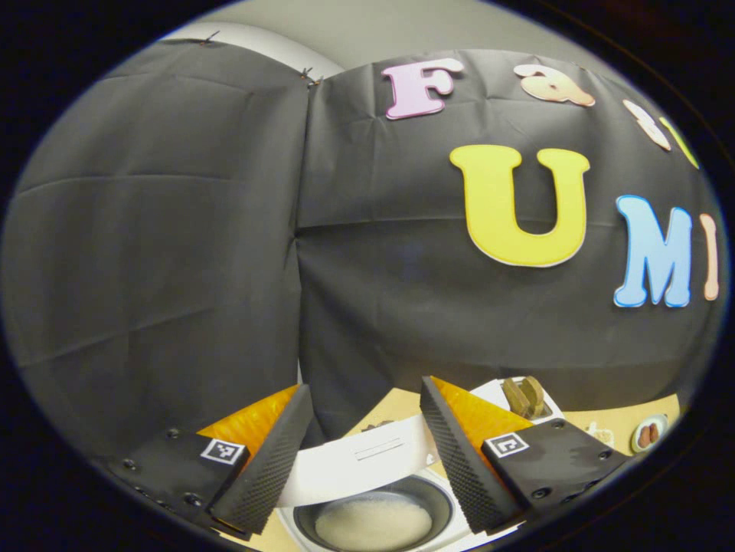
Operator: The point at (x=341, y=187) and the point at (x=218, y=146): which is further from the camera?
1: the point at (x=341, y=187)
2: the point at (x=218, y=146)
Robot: 1: the point at (x=341, y=187)
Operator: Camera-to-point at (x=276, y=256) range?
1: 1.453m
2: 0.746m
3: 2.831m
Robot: 2: 0.746m
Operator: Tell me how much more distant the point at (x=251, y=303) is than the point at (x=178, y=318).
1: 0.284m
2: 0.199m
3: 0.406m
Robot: 2: 0.199m
